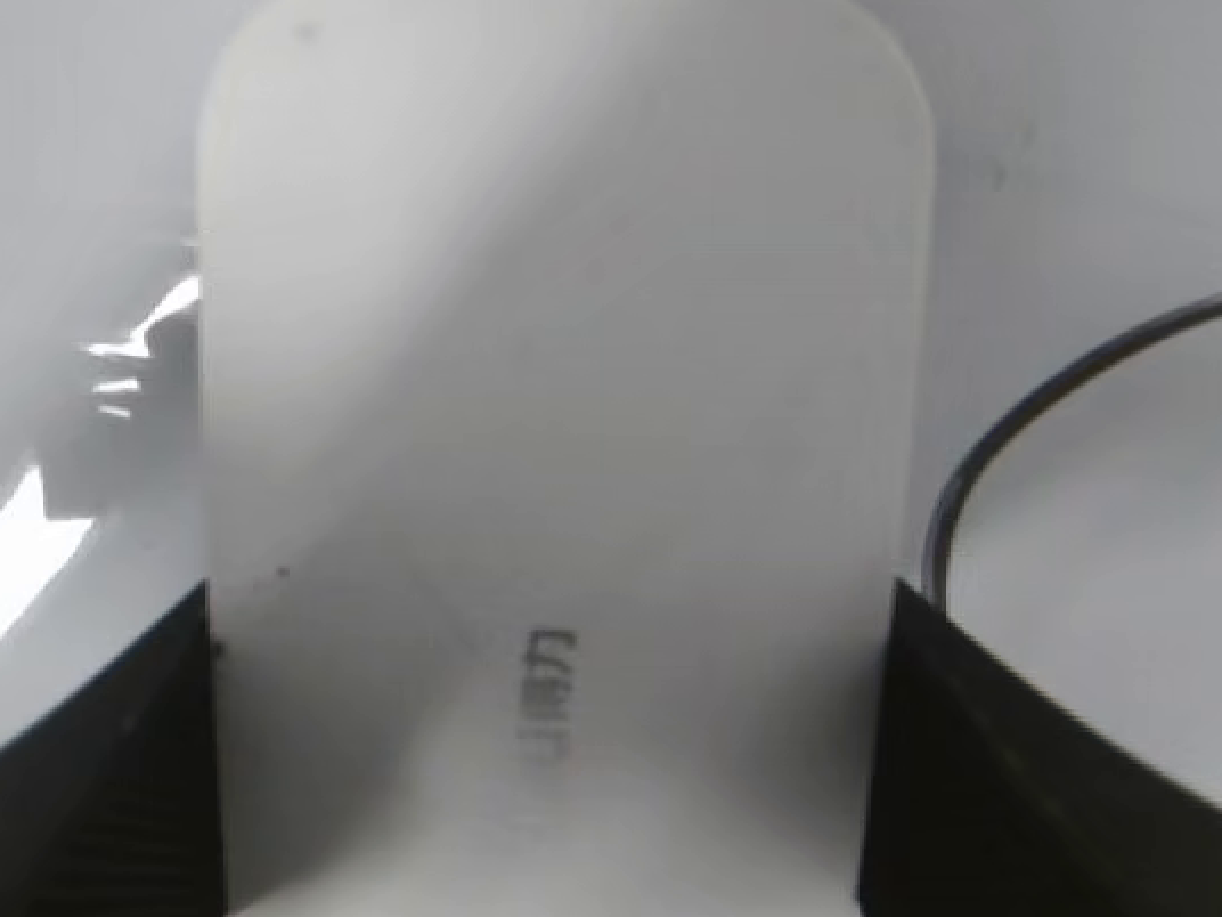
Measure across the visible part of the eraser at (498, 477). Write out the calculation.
True span ~ 6.3 cm
Edge pixels: (208, 477), (906, 477)
Apparent span = 906 - 208 = 698 px
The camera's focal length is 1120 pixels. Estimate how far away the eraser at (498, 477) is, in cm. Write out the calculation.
Distance = focal length * true span / apparent span = 1120 * 6.3 / 698 = 10.1 cm
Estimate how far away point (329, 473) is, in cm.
10.2
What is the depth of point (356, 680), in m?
0.11
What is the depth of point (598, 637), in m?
0.10
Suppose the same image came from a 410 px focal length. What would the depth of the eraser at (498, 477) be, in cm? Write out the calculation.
Distance = focal length * true span / apparent span = 410 * 6.3 / 698 = 3.7 cm
